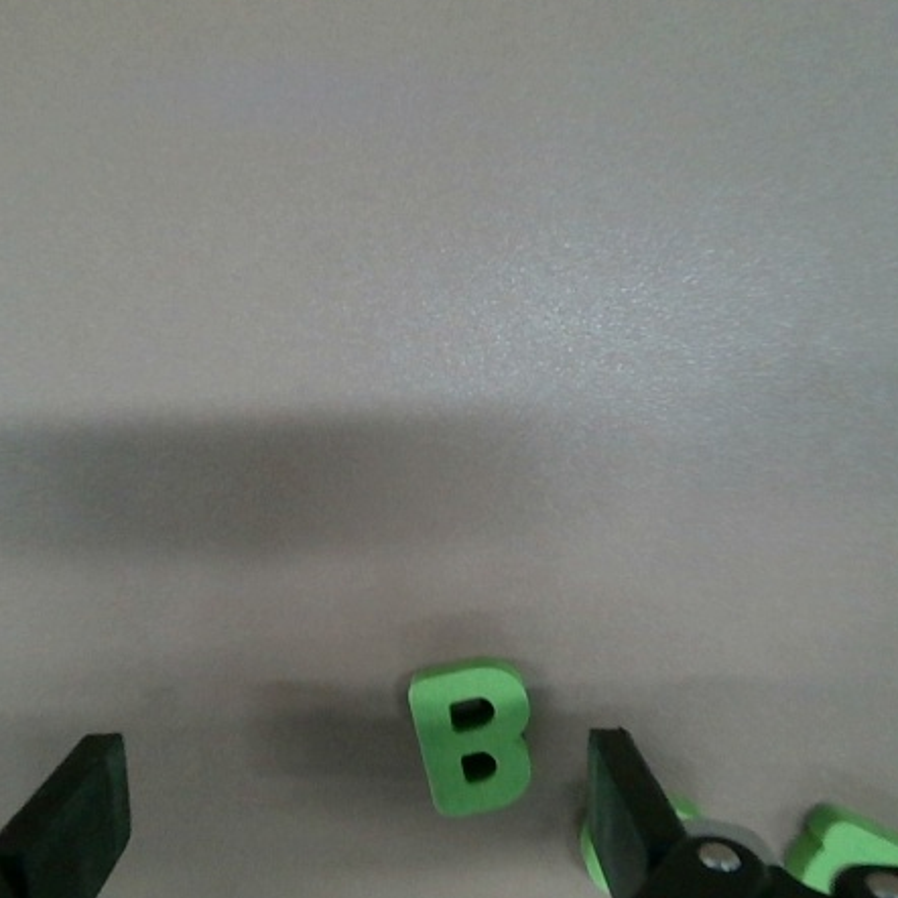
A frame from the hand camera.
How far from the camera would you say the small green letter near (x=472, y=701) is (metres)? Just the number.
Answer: 0.171
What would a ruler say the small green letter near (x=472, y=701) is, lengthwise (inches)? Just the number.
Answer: 1.3
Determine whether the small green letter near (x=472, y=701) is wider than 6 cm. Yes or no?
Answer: no
